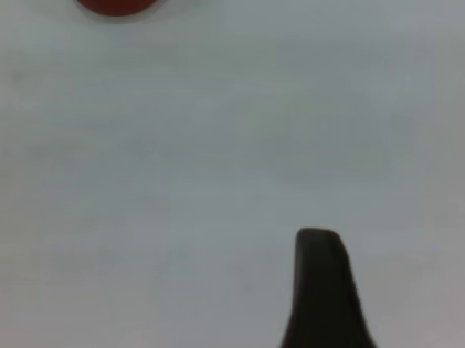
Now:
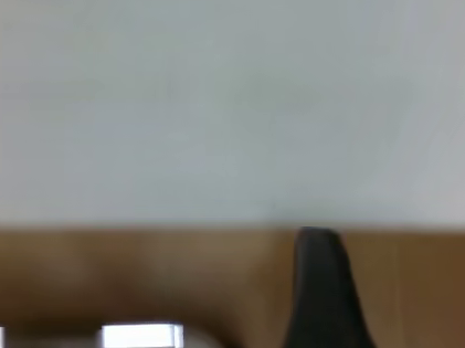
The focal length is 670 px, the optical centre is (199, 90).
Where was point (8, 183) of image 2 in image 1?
out of view
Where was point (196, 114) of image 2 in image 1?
[200, 288]
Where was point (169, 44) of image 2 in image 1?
[176, 223]
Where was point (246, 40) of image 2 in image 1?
[246, 218]
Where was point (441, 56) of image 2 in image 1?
[424, 231]
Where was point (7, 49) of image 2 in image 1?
[29, 230]
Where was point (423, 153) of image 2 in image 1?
[418, 323]
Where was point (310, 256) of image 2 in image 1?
on the gripper
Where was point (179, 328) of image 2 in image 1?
out of view
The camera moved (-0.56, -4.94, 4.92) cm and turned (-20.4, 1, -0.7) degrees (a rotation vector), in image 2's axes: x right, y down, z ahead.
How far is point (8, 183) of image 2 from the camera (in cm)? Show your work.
In image 1: out of view, so can't triangulate
Depth ~ 42.8 cm
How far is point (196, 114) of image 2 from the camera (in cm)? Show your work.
In image 1: (200, 288)
Lens distortion: small
With the camera's turn undone = (200, 288) rotated by (20.4, -1, 0.7) degrees = (187, 44)
Shift in y = 44 - 114 = -70 px
Pixels from centre = 44 - 90 = -46 px
Depth = (focal length * move down - pixels from centre * move ahead) / shift = (670 * (-4.94) - (-46) * 4.92) / (-70) = (-3309.8 - (-226.32)) / (-70) = -3083.48 / (-70) = 44.0 cm
